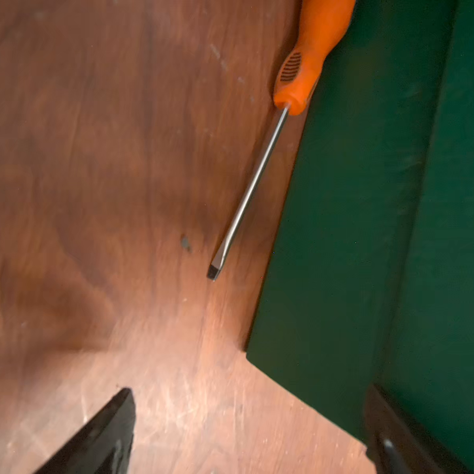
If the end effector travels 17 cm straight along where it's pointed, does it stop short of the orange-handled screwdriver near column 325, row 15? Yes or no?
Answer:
No
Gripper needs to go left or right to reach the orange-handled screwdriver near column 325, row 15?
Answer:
Right
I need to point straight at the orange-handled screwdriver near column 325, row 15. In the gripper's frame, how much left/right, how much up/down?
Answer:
Right 3.9 cm / up 12.5 cm
